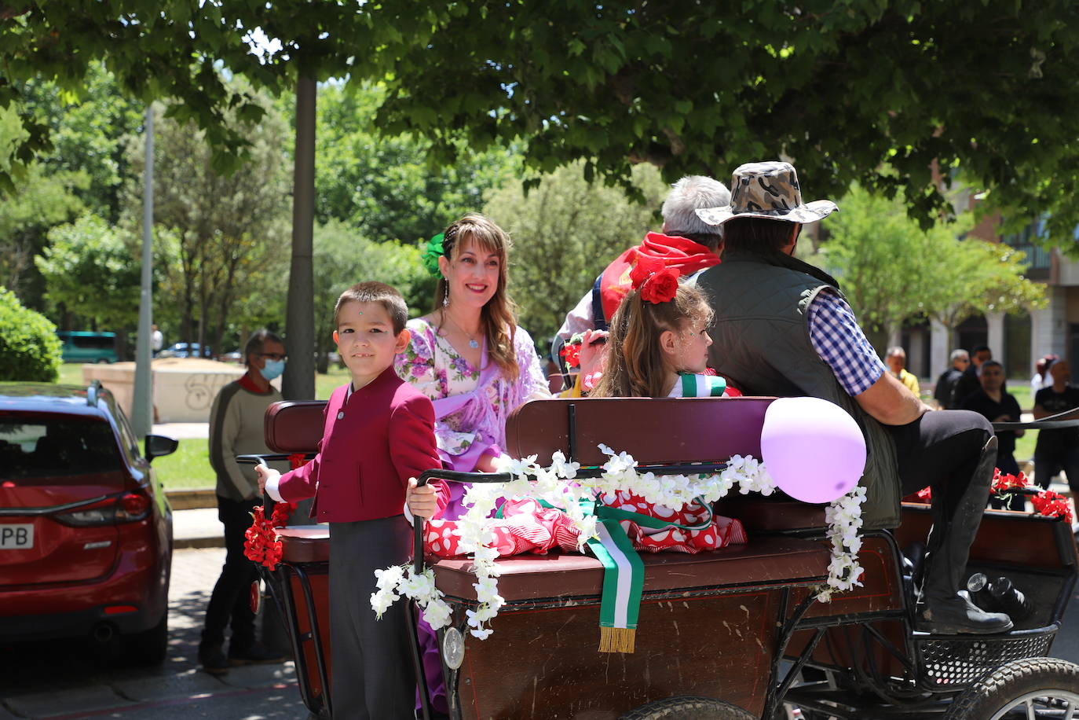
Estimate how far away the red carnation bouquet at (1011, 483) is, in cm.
430.5
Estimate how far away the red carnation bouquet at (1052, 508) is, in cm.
412.5
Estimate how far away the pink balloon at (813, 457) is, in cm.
297.5
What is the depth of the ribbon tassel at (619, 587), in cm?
275.4
